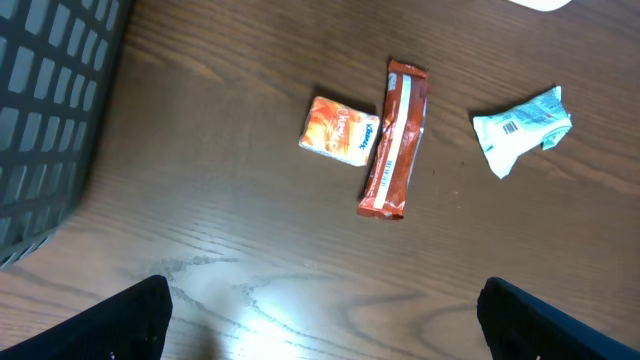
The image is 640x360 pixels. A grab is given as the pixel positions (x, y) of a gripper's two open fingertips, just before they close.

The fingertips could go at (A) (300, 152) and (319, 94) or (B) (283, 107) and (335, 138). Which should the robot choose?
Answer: A

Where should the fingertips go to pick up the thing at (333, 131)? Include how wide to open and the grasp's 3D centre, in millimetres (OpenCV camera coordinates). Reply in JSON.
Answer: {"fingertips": [[326, 167], [347, 100]], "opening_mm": 76, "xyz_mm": [16, -51, 356]}

